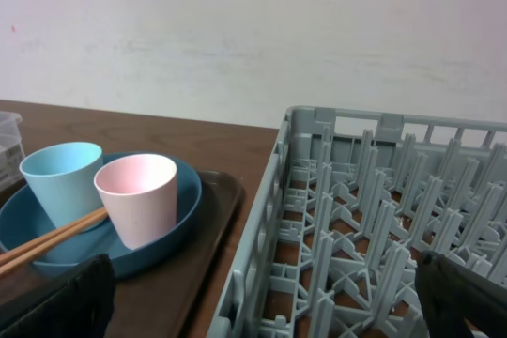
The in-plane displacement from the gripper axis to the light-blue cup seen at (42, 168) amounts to 0.23 m to the left and 0.06 m down.
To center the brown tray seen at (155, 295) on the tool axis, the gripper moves 0.10 m to the left and 0.15 m down.
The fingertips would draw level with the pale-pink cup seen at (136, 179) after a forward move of 0.22 m.
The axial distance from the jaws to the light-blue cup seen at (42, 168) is 0.22 m.
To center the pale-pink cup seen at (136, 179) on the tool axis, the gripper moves 0.13 m to the left and 0.08 m down.
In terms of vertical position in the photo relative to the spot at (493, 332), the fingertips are further up.
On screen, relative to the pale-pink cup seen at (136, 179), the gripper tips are lower.
